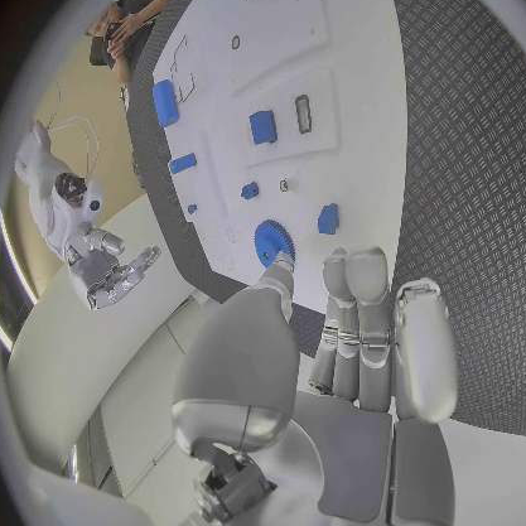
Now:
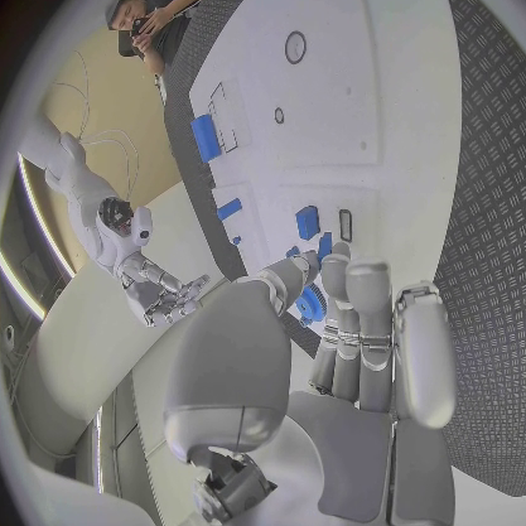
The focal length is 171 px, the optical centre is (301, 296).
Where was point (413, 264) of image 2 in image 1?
[381, 130]
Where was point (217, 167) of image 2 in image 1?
[174, 132]
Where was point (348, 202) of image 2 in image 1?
[303, 89]
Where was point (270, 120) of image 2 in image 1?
[227, 50]
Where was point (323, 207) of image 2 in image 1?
[278, 108]
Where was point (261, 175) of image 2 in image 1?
[216, 115]
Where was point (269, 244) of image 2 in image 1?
[225, 198]
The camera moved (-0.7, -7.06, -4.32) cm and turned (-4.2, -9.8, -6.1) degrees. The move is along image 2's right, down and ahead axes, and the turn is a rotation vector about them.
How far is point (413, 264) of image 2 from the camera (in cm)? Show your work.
Same point in image 1: (381, 130)
Lens distortion: too large to triangulate
Depth by eye ≈ 11.4 cm
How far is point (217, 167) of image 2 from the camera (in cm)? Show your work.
Same point in image 1: (174, 132)
Lens distortion: too large to triangulate
Depth by eye ≈ 25.7 cm
